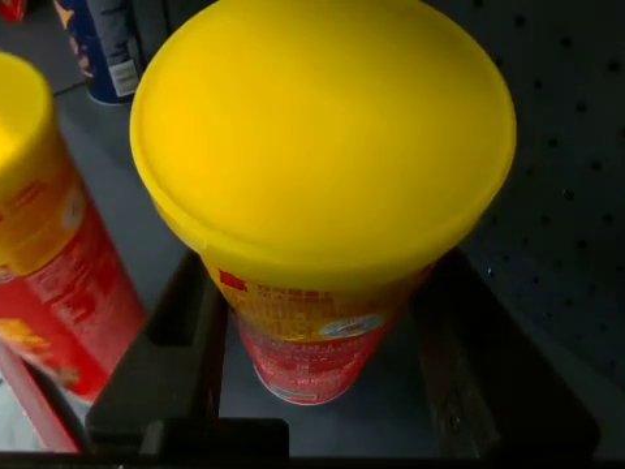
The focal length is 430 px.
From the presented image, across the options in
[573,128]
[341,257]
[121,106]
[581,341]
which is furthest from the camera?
[121,106]

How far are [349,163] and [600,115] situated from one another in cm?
25.3

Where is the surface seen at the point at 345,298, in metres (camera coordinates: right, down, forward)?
(0.006, 0.011, 0.077)

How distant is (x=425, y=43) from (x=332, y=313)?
0.053 metres

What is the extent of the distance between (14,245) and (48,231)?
0.038ft

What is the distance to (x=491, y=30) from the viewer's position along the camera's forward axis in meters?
0.274

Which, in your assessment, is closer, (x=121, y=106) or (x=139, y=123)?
(x=139, y=123)

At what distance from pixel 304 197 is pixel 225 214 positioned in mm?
12

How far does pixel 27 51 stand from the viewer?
494 mm

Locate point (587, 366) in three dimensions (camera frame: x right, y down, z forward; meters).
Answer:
(0.207, 0.100, 0.347)

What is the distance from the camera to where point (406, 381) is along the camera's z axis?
0.313 metres

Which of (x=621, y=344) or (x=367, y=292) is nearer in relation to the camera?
(x=367, y=292)

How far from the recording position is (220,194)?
0.068 m

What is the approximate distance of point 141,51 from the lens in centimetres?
42.7

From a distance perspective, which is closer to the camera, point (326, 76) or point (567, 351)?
point (326, 76)

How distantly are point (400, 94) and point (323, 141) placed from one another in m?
0.017

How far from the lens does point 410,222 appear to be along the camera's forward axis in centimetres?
6.8

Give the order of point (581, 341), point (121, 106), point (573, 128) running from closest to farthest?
point (573, 128)
point (581, 341)
point (121, 106)

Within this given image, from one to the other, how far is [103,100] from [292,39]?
42.2 centimetres

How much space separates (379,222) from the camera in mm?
67

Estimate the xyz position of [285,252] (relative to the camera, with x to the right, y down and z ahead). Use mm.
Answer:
(-4, 3, 65)

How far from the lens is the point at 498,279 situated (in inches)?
14.32

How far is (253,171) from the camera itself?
0.070 m
